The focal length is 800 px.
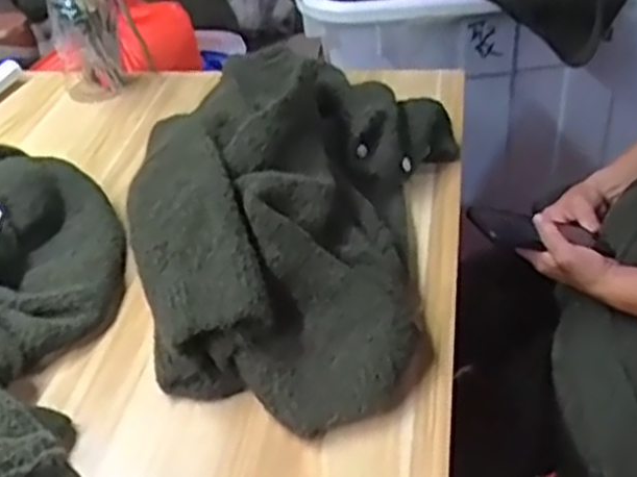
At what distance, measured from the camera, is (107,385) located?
65.9cm

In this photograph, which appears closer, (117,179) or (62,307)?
(62,307)

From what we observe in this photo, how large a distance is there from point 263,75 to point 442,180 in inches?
8.56

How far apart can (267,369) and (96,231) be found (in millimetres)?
259

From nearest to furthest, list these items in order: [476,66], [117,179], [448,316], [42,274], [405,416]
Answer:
[405,416], [448,316], [42,274], [117,179], [476,66]

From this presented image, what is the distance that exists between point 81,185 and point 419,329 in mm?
397

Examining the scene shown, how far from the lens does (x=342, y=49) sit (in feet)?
3.633

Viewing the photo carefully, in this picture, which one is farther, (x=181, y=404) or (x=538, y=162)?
(x=538, y=162)

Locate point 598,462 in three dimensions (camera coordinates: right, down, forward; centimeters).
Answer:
(26.5, 21.3, 74.8)

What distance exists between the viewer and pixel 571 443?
2.498 feet

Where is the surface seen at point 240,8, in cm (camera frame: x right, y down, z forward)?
(-13.3, -39.2, 137.7)

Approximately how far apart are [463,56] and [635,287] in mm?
467

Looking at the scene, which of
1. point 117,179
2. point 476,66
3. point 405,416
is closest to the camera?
point 405,416

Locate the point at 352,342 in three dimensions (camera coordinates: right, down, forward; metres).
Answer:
(0.027, 0.081, 0.629)

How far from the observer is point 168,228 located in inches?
26.90

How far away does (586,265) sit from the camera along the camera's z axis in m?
0.759

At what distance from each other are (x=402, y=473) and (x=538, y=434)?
26.8 centimetres

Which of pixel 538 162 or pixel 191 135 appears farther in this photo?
pixel 538 162

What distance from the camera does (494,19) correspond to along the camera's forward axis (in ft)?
3.282

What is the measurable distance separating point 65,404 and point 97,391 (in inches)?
1.03

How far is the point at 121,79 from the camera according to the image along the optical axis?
1048mm

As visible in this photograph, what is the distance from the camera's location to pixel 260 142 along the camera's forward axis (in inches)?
27.94

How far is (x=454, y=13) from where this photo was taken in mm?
1004
